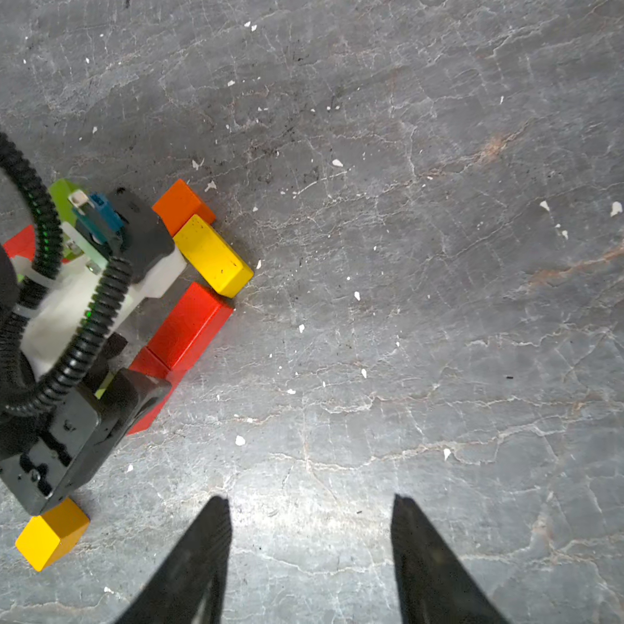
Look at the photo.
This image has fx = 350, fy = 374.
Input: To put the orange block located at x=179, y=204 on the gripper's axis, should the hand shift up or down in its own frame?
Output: up
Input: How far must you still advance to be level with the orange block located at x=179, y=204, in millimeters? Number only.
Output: 219
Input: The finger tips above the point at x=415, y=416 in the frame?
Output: nope
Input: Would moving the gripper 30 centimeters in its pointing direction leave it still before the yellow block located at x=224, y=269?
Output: nope
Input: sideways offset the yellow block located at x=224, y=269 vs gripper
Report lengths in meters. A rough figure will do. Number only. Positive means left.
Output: 0.07
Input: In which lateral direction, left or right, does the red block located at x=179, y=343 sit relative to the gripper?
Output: left
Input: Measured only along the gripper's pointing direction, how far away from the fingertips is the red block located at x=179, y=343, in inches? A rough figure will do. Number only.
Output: 6
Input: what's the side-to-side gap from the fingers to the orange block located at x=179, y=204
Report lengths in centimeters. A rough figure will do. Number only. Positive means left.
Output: 11
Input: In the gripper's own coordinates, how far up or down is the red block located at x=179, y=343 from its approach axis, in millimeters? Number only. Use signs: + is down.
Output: 49
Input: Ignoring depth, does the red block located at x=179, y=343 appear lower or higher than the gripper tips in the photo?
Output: higher
